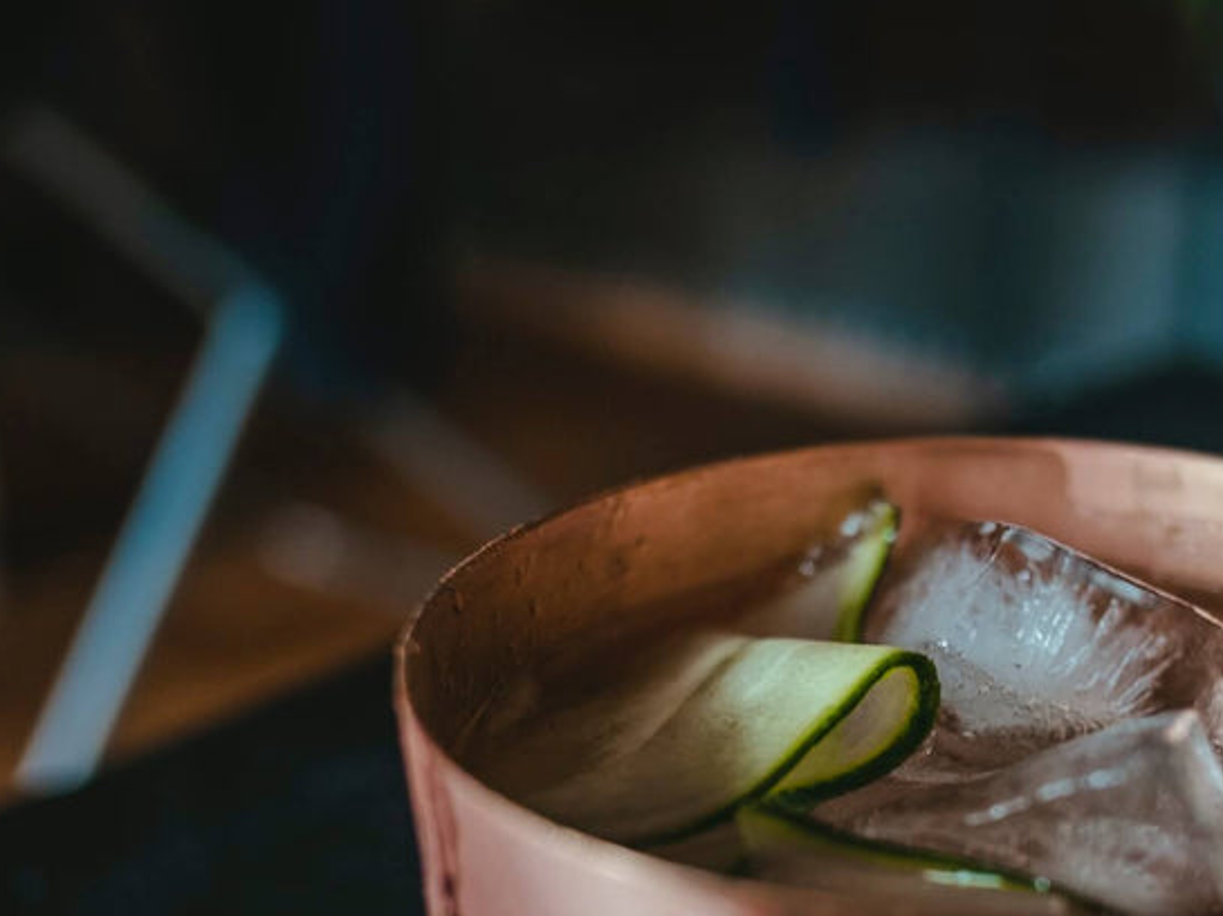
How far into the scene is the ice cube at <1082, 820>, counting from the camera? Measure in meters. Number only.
0.192
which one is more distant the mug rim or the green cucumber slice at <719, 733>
green cucumber slice
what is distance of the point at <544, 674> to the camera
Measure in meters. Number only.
0.214
